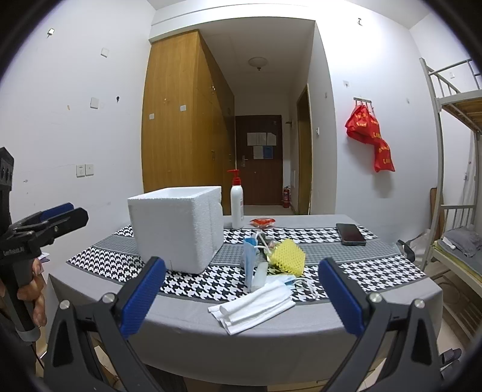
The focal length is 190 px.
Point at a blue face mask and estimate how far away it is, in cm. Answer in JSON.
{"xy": [249, 256], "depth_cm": 31.3}
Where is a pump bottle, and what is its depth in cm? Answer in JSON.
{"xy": [237, 205], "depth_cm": 61.3}
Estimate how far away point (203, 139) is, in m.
1.90
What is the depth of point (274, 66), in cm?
233.0
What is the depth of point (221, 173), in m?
2.82
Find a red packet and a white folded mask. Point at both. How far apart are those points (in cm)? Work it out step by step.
Red packet: at (263, 222), depth ≈ 63.1 cm
White folded mask: at (251, 308), depth ≈ 25.3 cm
Gap in the image plane ≈ 11.4 cm
Depth gap = 63.1 − 25.3 = 37.8 cm
Total distance = √(gap in the image plane² + depth gap²) = √(11.4² + 37.8²) = 39.5 cm
